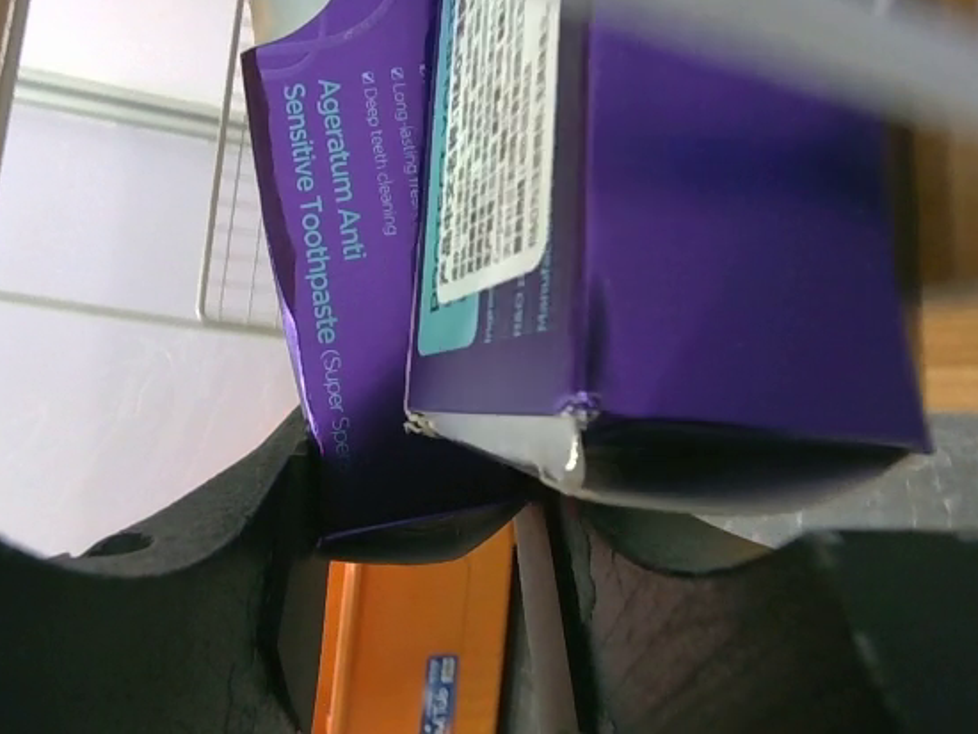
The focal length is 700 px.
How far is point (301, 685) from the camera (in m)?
0.090
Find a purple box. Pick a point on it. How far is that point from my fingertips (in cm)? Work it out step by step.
Where the fingertips would meet: pixel (426, 406), depth: about 14.9 cm
Purple box: pixel (662, 306), depth: about 6.0 cm
Ahead = object depth - fingertip depth = 6.0 - 14.9 = -8.9 cm
Right of the fingertips: about 2.2 cm
Down from the fingertips: about -2.1 cm
Distance = sqrt(ahead^2 + right^2 + down^2) = sqrt((-8.9)^2 + 2.2^2 + (-2.1)^2) = 9.4 cm
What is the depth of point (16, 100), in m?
0.698
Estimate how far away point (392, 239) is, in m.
0.107
